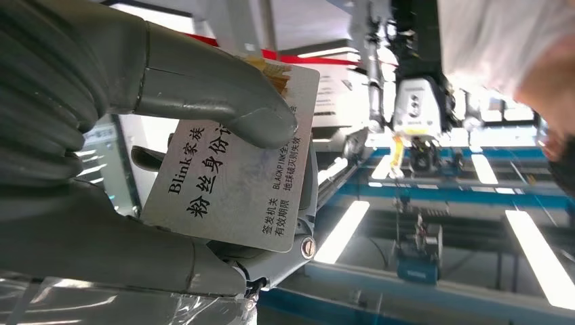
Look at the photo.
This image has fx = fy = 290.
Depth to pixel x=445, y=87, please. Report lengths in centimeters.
It's 181.9 cm away.

